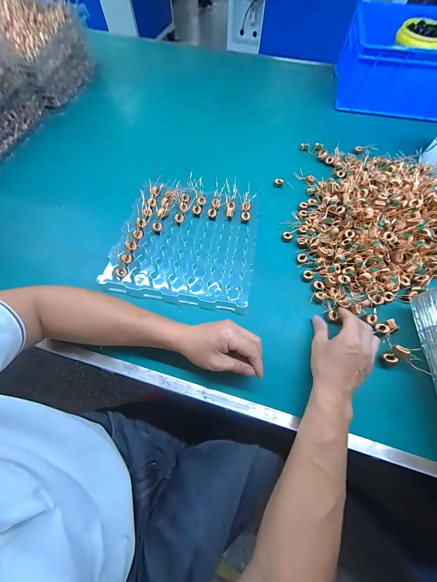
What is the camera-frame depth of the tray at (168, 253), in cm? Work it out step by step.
Edge pixels: (98, 275), (249, 298)
Real size parallel to the image plane ~ 32.7 cm
Apparent size = sqrt((249 - 98)**2 + (298 - 275)**2) = 153 px
Focal length ~ 200 px
Depth = focal length * real size / apparent size = 200 * 32.7 / 153 = 42.7 cm
